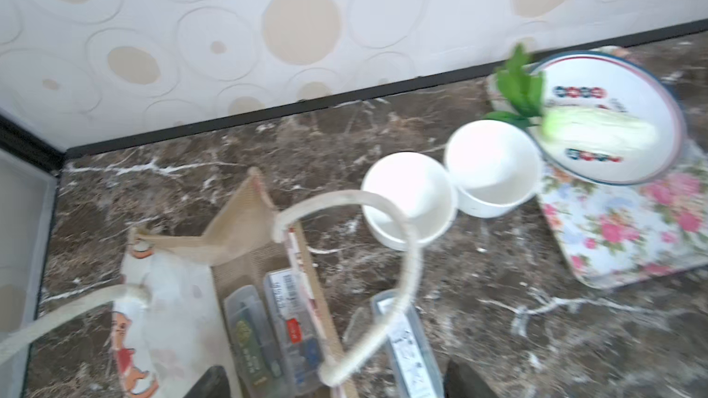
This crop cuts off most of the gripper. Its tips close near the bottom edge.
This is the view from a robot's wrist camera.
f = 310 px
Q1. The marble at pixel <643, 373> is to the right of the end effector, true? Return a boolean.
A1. true

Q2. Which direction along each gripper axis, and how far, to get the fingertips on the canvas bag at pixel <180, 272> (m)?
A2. The fingertips will meet the canvas bag at pixel <180, 272> after a gripper-frame move of 0.160 m left, 0.114 m down and 0.196 m forward.

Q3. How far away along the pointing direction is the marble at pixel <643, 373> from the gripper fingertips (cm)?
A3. 15.5 cm in the pointing direction.

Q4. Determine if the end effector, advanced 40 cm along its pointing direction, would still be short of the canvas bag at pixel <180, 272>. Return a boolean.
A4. false

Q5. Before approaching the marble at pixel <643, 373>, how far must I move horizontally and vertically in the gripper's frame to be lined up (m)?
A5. To center the marble at pixel <643, 373> on the tool axis, the gripper moves 0.321 m right and 0.206 m down.

